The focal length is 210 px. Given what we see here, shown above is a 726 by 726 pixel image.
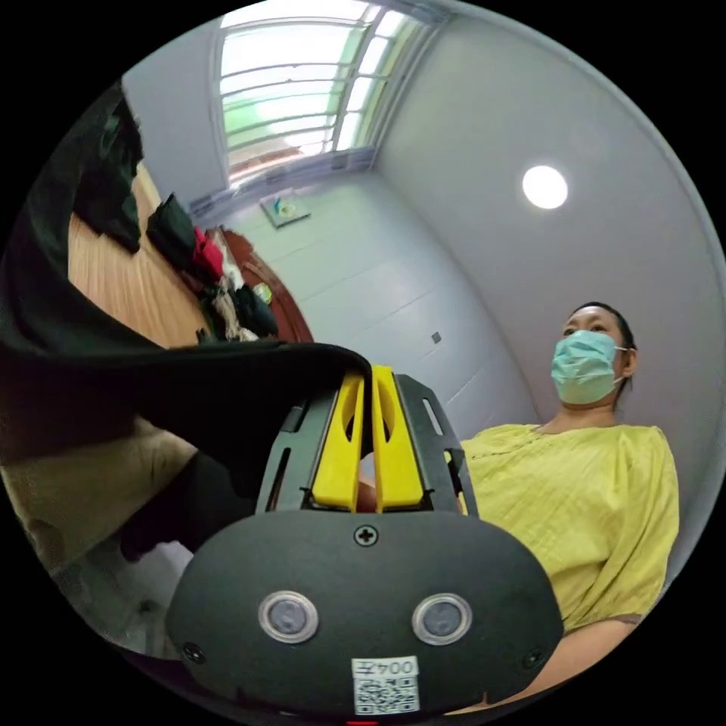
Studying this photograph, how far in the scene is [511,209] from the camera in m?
1.838

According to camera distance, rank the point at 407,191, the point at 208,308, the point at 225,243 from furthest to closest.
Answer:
the point at 407,191
the point at 225,243
the point at 208,308

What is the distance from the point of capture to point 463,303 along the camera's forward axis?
3074 millimetres

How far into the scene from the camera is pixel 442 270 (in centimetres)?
302.8

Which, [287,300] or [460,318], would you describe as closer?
[287,300]

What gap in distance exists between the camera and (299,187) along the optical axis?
8.155 feet

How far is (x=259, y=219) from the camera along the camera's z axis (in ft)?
7.381

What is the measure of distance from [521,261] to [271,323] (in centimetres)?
321.4

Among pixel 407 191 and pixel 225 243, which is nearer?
pixel 225 243

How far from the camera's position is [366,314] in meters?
2.523

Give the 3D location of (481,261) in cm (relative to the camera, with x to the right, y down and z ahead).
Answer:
(182.0, -170.4, 279.3)

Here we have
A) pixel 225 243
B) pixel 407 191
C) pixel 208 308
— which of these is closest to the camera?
pixel 208 308

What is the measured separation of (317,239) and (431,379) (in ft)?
7.822

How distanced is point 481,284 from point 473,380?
64.41 inches

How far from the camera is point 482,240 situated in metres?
2.528

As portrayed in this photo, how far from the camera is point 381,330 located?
2.556m

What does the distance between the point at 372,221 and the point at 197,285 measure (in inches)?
103.06

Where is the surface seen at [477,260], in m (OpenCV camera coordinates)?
(1.781, -1.737, 2.842)

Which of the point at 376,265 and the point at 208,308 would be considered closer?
the point at 208,308

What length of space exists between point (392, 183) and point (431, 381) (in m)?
3.497

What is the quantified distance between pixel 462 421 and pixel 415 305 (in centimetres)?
175.9

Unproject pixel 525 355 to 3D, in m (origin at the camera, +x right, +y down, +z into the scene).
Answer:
(2.869, -0.252, 3.158)

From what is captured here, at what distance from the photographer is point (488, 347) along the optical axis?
3.136 meters
